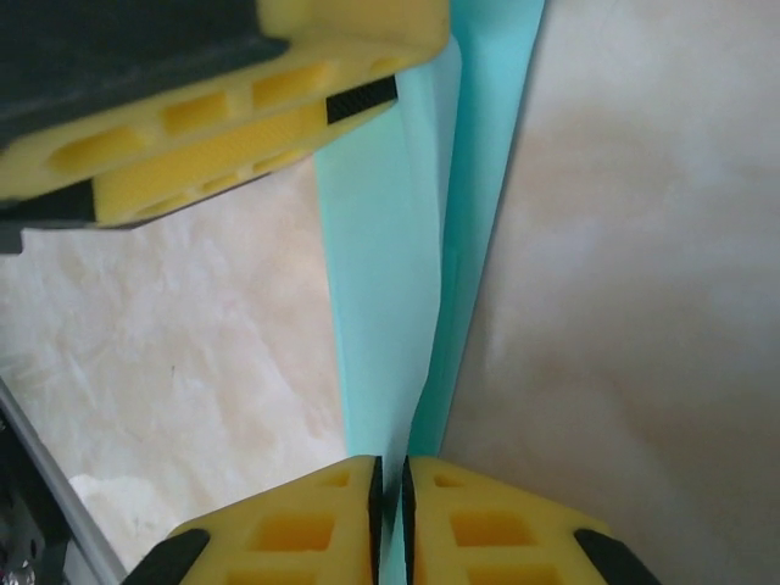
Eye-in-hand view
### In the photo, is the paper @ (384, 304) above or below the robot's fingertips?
above

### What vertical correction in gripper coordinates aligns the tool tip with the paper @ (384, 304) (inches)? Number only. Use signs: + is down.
-1.1

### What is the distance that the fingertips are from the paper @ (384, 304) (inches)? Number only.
1.4

